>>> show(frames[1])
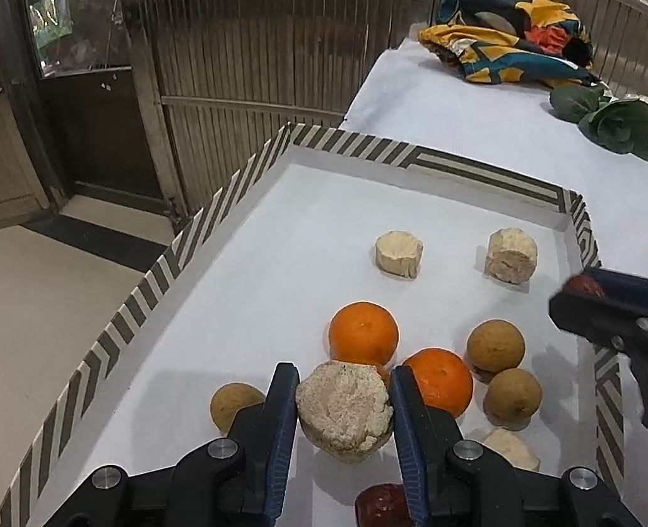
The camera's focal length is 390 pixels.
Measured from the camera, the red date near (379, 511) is 4.7 inches away.
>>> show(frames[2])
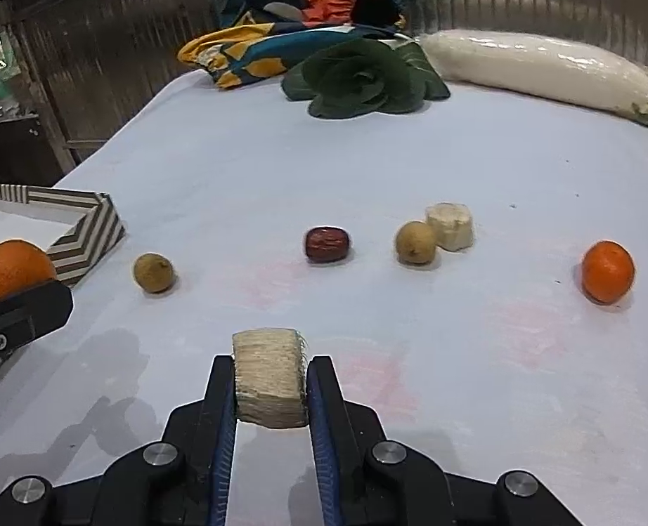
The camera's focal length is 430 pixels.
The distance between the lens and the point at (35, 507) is 2.2 inches.
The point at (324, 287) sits 9.6 inches from the camera.
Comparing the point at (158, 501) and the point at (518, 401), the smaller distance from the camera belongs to the point at (158, 501).
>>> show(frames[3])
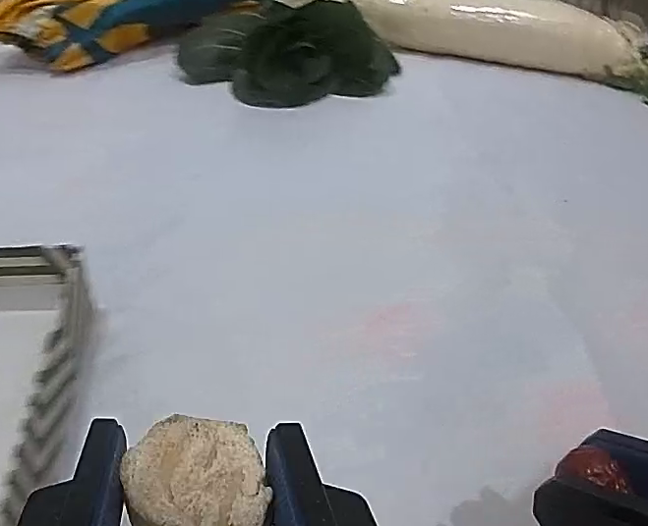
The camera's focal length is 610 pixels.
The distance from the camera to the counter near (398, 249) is 12.3 inches.
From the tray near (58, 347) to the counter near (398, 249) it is 7.0 inches.
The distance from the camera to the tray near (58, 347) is 8.0 inches.
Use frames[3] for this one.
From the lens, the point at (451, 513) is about 7.9 inches away.
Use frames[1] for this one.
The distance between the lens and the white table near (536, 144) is 13.8 inches.
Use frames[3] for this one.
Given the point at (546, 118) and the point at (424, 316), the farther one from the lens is the point at (546, 118).
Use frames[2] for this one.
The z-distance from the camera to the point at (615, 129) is 14.1 inches.
